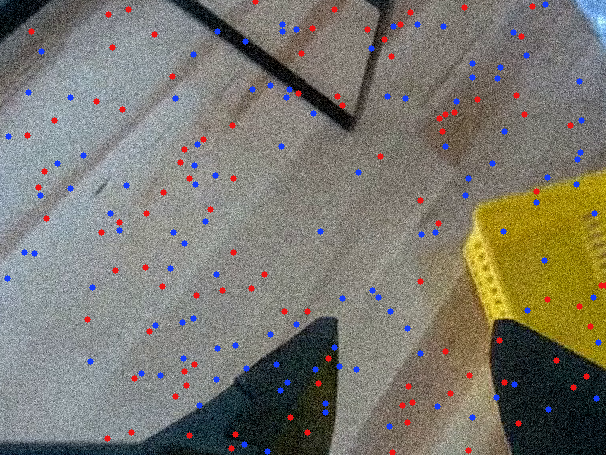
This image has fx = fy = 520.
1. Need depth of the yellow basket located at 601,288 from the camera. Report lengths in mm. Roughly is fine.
About 331 mm.
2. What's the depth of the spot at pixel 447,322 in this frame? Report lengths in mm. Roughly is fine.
About 322 mm.
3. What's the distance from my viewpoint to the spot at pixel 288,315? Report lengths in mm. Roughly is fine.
About 319 mm.
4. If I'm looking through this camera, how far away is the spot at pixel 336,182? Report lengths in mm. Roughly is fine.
About 343 mm.
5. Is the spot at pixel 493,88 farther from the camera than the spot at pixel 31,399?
Yes.
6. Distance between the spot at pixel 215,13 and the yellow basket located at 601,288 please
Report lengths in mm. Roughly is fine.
About 328 mm.
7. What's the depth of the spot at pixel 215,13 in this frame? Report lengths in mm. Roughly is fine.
About 371 mm.
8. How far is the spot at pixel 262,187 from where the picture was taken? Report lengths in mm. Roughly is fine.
About 340 mm.
